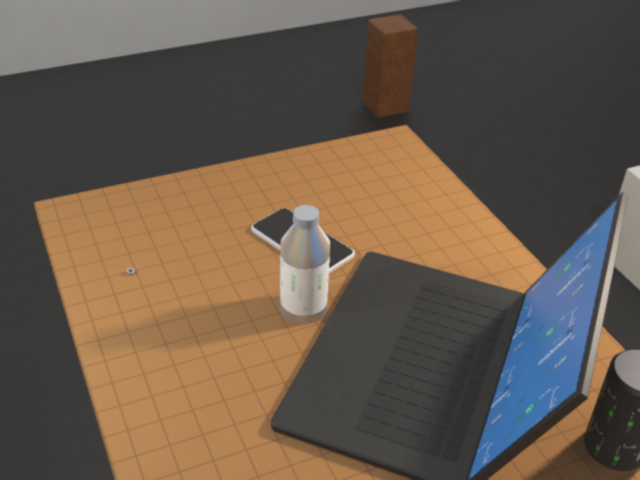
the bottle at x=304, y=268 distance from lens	100 centimeters
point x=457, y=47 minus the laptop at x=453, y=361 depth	282 centimeters
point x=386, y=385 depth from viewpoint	96 centimeters
